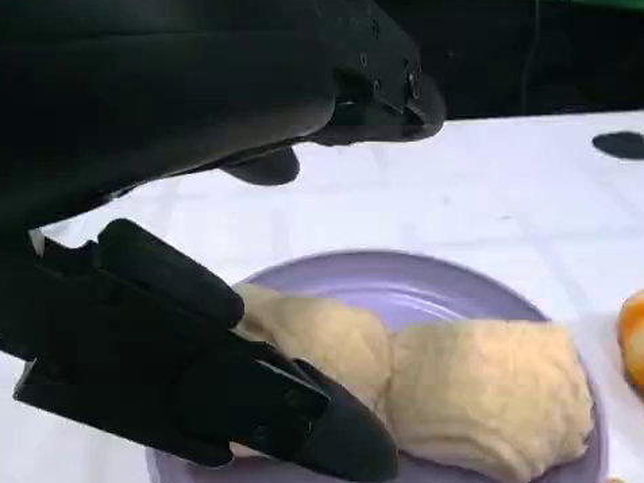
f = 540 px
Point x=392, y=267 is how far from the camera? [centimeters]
30.9 centimeters

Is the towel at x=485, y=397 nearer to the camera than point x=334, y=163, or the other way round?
the towel at x=485, y=397

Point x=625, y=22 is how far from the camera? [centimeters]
71.8 centimeters

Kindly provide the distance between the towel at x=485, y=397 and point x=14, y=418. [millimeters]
224 millimeters

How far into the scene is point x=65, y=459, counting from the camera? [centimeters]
24.2 centimeters

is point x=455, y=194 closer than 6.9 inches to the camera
no

